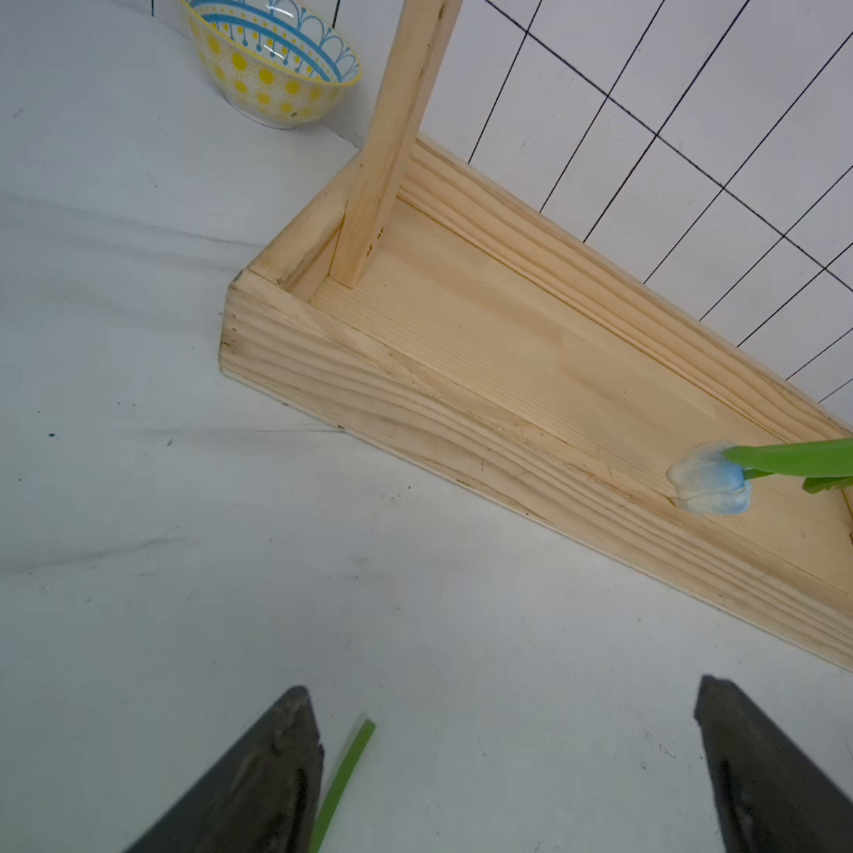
(1) Distance, please: fingertips to the small patterned bowl at (302, 81). Use mm. Return JSON.
Solution: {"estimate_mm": 355}
